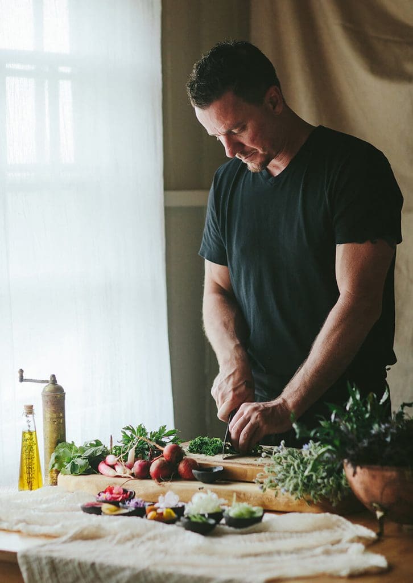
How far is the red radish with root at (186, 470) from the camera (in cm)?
189.6
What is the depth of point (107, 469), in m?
1.959
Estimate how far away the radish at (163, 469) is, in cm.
189.1
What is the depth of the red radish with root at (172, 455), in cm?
193.1
